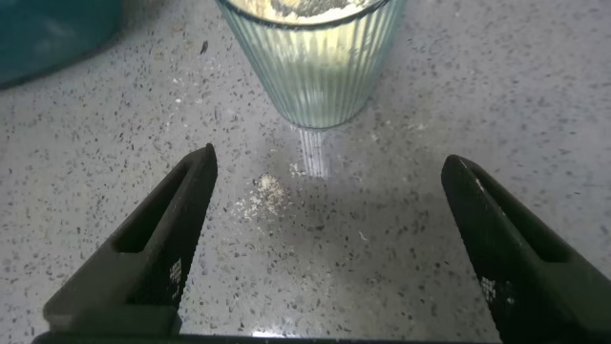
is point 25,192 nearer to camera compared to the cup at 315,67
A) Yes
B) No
B
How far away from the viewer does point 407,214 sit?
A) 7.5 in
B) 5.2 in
A
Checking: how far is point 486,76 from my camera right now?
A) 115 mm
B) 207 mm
B
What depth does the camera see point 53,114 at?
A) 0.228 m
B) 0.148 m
A
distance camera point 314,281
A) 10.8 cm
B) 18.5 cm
B
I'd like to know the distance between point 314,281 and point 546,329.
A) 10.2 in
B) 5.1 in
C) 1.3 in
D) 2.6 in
B
